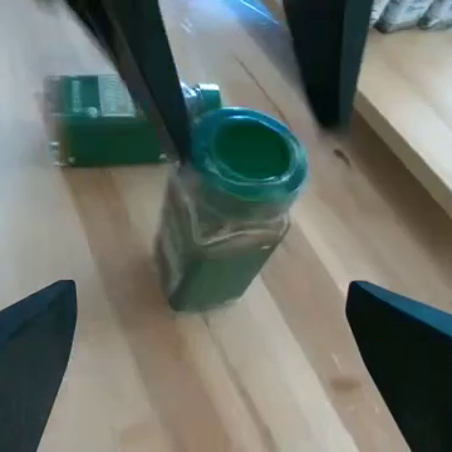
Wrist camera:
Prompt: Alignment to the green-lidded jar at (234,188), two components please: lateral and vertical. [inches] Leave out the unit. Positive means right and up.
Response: +0.3, +0.8

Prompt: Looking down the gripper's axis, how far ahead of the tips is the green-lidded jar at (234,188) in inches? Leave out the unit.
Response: 1.4

